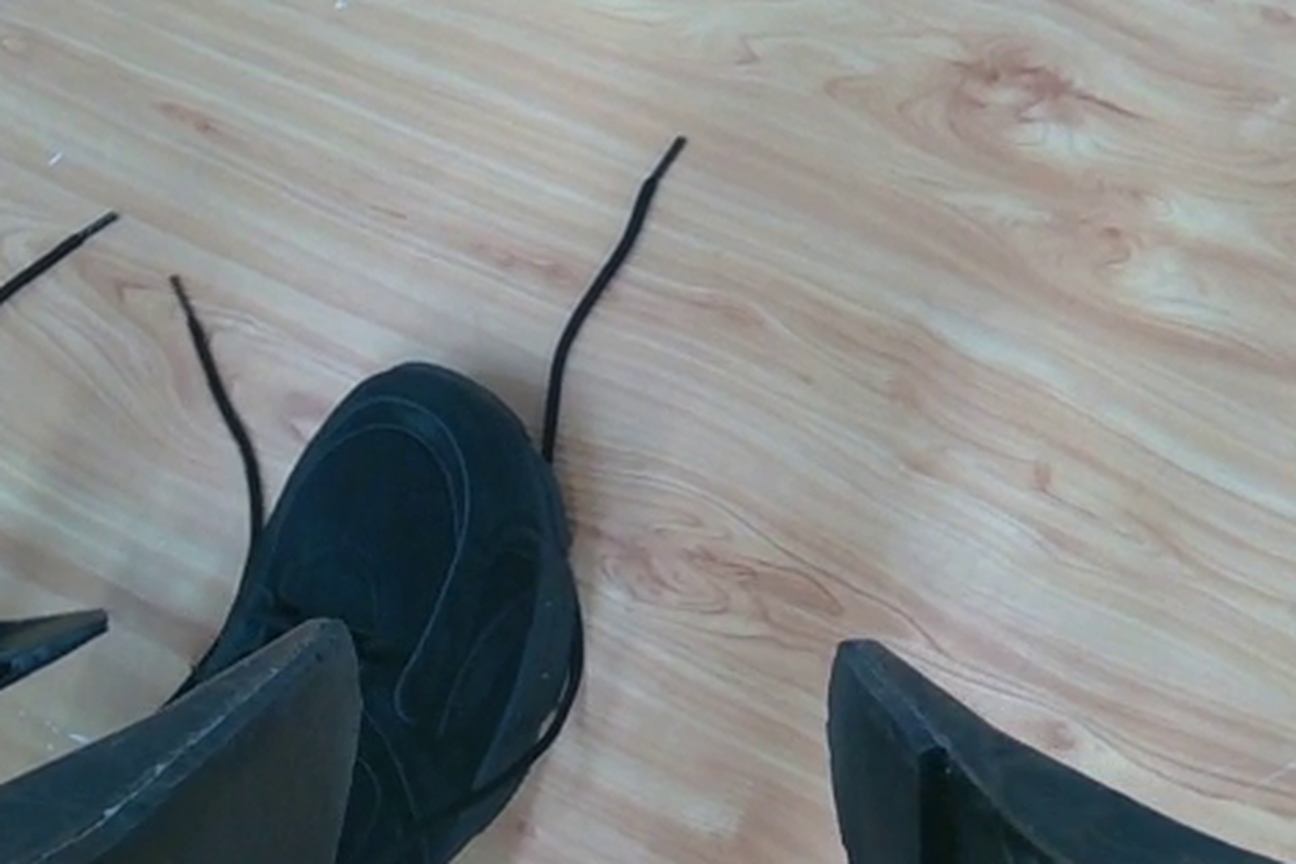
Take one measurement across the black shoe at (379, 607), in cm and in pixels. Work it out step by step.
Physical size ≈ 11.8 cm
Edge pixels: (253, 548), (572, 698)
Apparent size = √((572 - 253)² + (698 - 548)²) = 353 px
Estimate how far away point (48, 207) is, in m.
0.445
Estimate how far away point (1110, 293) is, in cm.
37.3
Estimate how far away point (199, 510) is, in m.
0.435
